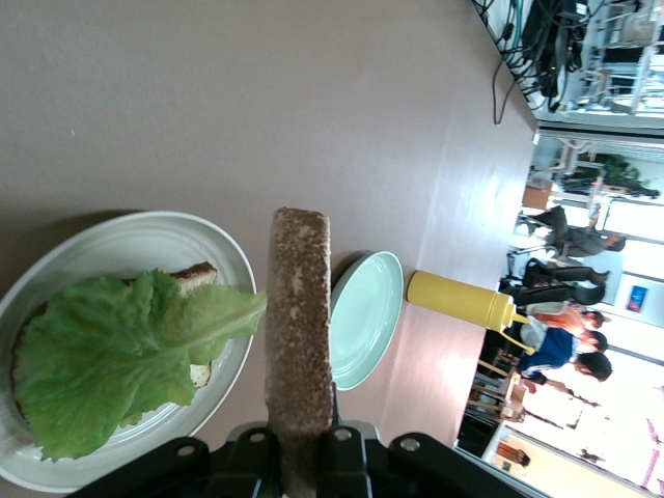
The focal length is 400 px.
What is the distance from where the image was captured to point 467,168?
0.836 metres

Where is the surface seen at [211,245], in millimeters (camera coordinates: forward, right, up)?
(325, -100, 6)

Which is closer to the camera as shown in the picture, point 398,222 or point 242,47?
point 242,47

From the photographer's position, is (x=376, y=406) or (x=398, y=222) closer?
(x=398, y=222)

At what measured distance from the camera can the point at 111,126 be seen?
25.2 cm

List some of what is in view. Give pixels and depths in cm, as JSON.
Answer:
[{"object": "bottom slice", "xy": [195, 279], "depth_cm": 31.6}, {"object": "lettuce leaf", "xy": [117, 358], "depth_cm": 25.9}]

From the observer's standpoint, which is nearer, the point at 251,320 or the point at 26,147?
the point at 26,147

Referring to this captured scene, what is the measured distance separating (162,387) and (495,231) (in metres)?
1.110

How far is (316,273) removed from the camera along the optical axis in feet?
0.416

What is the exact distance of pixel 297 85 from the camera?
376 mm

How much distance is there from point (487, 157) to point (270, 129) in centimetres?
71.7

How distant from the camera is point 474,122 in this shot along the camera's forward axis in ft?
2.652

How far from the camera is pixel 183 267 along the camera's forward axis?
0.316 meters

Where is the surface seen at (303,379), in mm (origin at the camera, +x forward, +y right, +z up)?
(116, -9, -36)

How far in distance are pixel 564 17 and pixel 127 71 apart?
112.8cm

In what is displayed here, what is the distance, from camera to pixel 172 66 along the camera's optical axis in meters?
0.275

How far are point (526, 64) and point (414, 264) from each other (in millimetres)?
671

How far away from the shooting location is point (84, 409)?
24.6cm
